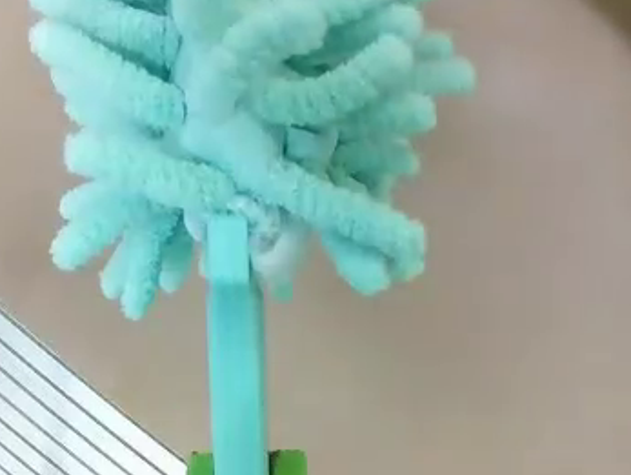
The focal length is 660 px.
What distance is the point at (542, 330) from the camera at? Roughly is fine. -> 0.43 metres
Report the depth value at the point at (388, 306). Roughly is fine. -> 0.43 metres
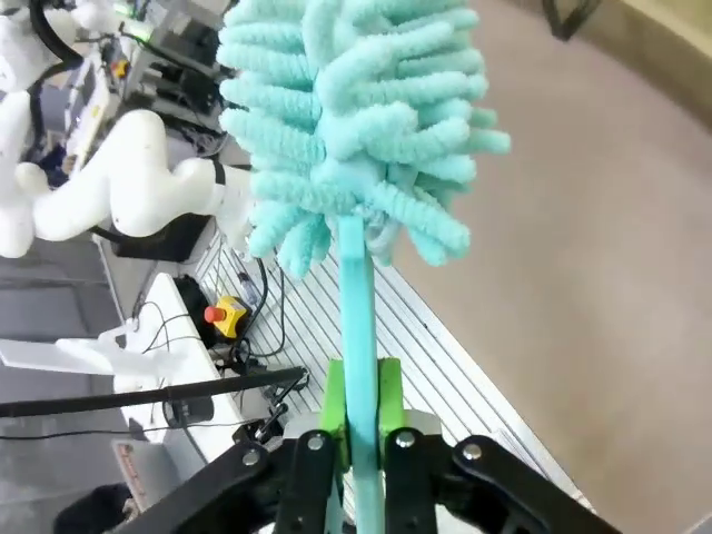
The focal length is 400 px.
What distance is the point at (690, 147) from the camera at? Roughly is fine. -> 0.35 metres
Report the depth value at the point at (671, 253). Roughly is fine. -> 0.37 metres
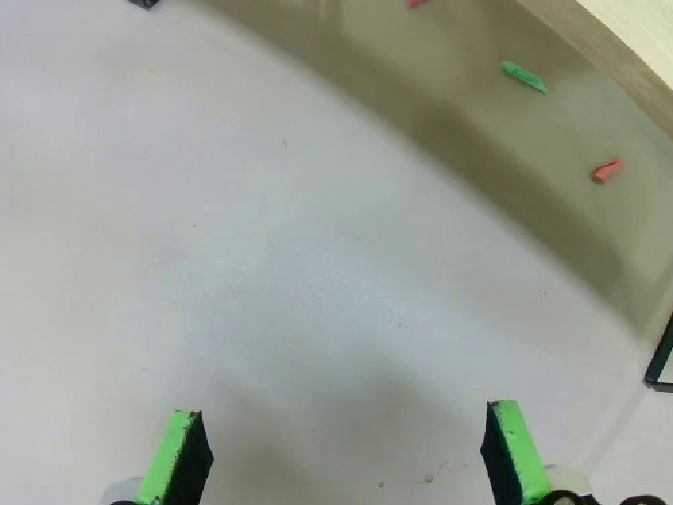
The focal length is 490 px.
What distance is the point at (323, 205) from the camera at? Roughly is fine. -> 0.25 metres
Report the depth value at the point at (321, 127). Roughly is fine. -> 0.26 metres
